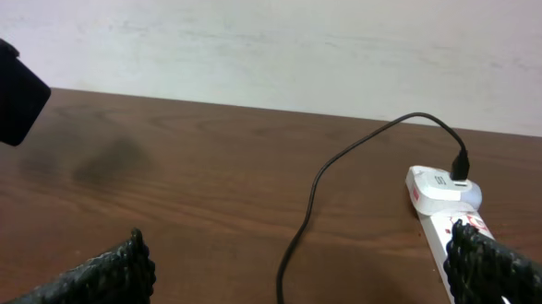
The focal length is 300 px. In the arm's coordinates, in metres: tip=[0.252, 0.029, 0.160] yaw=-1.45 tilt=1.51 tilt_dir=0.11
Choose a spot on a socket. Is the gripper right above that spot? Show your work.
Socket: at (441, 199)
Going straight down, the gripper lands: below the picture
Offset right in the picture ~ 0.164 m
Offset up in the picture ~ 0.191 m
Picture right, in the arm's axes = (cos(yaw), sin(yaw)) = (cos(-1.45), sin(-1.45)) = (0.121, -0.993)
Picture up, in the arm's axes = (-sin(yaw), cos(yaw)) = (0.993, 0.121)
Move = offset right * picture right + offset up * picture up = 0.164 * (0.121, -0.993) + 0.191 * (0.993, 0.121) = (0.210, -0.140) m
Target = tip + move = (0.252, 0.029) + (0.210, -0.140) = (0.462, -0.111) m
Distance to move = sqrt(0.210**2 + (-0.140)**2) = 0.252 m
Lined up (within 0.02 m)? 0.252 >= 0.02, so no
